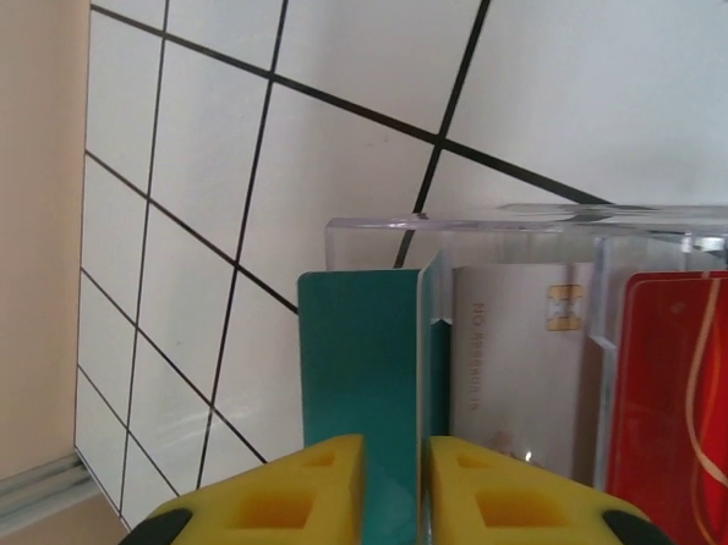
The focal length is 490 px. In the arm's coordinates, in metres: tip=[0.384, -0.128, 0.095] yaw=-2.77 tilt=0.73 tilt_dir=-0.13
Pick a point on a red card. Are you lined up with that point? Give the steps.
Red card: at (698, 390)
Spot straight below the gripper: (472, 410)
Gap right in the picture ≈ 0.045 m
Gap up in the picture ≈ 0.010 m
Picture right, in the arm's axes = (cos(yaw), sin(yaw)) = (cos(-2.77), sin(-2.77)) = (-0.932, -0.363)
Picture up, in the arm's axes = (-sin(yaw), cos(yaw)) = (0.363, -0.932)
Move = gap right × picture right + gap up × picture up = 0.045 × (-0.932, -0.363) + 0.010 × (0.363, -0.932) = (-0.038, -0.026) m
New position = tip + move = (0.384, -0.128) + (-0.038, -0.026) = (0.346, -0.154) m
Length of the move = √((-0.038)² + (-0.026)²) = 0.046 m
Lined up (within 0.02 m)? 0.046 ≥ 0.02, so no
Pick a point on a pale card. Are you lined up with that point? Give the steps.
Pale card: at (520, 365)
Spot straight below the gripper: (472, 410)
Gap right in the picture ≈ 0.010 m
Gap up in the picture ≈ 0.012 m
Picture right, in the arm's axes = (cos(yaw), sin(yaw)) = (cos(-2.77), sin(-2.77)) = (-0.932, -0.363)
Picture up, in the arm's axes = (-sin(yaw), cos(yaw)) = (0.363, -0.932)
Move = gap right × picture right + gap up × picture up = 0.010 × (-0.932, -0.363) + 0.012 × (0.363, -0.932) = (-0.005, -0.015) m
New position = tip + move = (0.384, -0.128) + (-0.005, -0.015) = (0.379, -0.143) m
Length of the move = √((-0.005)² + (-0.015)²) = 0.016 m
Lined up (within 0.02 m)? 0.016 < 0.02, so yes
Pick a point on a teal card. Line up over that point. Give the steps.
Teal card: at (361, 390)
Spot straight below the gripper: (472, 410)
Gap right in the picture ≈ -0.024 m
Gap up in the picture ≈ 0.004 m
Picture right, in the arm's axes = (cos(yaw), sin(yaw)) = (cos(-2.77), sin(-2.77)) = (-0.932, -0.363)
Picture up, in the arm's axes = (-sin(yaw), cos(yaw)) = (0.363, -0.932)
Move = gap right × picture right + gap up × picture up = -0.024 × (-0.932, -0.363) + 0.004 × (0.363, -0.932) = (0.024, 0.005) m
New position = tip + move = (0.384, -0.128) + (0.024, 0.005) = (0.408, -0.123) m
Length of the move = √(0.024² + 0.005²) = 0.025 m
Lined up before moving (within 0.02 m)? 0.025 ≥ 0.02, so no
